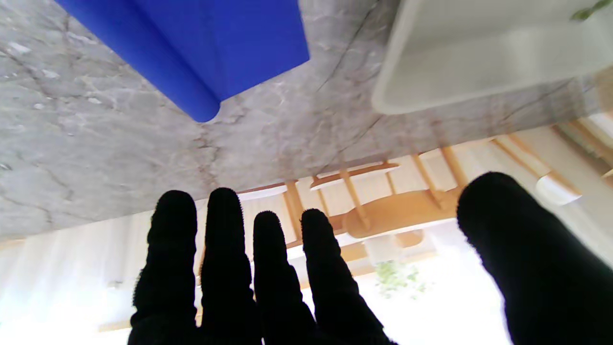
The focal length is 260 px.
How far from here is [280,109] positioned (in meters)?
0.25

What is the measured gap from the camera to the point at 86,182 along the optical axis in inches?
12.07

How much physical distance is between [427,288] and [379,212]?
4.65 inches

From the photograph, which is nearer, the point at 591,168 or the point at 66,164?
the point at 66,164

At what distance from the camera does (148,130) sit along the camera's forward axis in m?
0.24

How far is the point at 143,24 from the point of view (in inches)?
5.02

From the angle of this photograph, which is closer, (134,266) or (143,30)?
(143,30)

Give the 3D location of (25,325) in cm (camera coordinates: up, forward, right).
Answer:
(-21.4, 36.1, -39.1)

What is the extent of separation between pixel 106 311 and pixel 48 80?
13.66 inches

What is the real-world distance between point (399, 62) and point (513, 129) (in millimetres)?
362

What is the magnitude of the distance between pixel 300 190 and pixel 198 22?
1.079ft

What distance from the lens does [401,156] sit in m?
0.45

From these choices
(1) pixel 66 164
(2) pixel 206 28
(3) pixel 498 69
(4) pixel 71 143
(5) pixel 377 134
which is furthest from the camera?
(5) pixel 377 134

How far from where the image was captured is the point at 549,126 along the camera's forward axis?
0.46 meters

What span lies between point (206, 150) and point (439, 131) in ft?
1.05

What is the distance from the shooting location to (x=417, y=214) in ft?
1.28

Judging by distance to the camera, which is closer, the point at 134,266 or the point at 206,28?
the point at 206,28

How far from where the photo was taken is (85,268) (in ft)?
1.31

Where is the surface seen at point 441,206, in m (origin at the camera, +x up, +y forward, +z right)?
(-0.048, 0.393, 0.214)

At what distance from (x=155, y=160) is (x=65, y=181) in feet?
0.35

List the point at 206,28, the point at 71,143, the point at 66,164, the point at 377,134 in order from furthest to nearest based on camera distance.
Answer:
the point at 377,134
the point at 66,164
the point at 71,143
the point at 206,28

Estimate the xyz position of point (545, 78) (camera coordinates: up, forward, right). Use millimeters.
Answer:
(78, 209, 200)

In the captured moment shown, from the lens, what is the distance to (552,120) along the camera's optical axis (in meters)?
0.44
